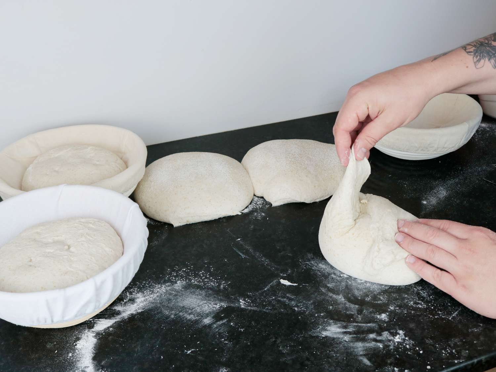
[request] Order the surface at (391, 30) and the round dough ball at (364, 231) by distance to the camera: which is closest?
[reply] The round dough ball at (364, 231) is the nearer one.
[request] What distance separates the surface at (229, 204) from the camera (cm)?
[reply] Around 114.5 centimetres.
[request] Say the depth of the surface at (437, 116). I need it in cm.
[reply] It's about 135.9 centimetres away.
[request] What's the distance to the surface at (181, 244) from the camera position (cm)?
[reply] It's 110.2 centimetres away.
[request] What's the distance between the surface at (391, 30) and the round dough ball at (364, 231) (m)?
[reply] About 0.667 metres.
